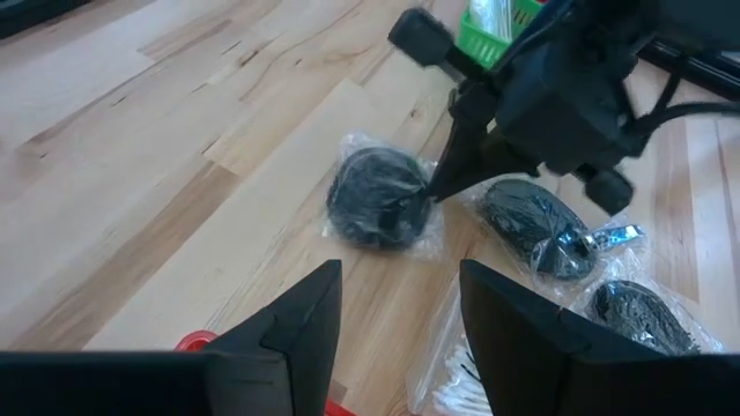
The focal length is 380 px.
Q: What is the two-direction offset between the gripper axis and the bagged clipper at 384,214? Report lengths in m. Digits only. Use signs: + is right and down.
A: [-0.002, 0.037]
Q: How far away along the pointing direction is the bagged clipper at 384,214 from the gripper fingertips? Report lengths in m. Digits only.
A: 0.151
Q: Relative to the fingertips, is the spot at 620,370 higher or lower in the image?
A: lower
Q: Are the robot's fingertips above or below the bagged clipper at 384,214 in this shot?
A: below
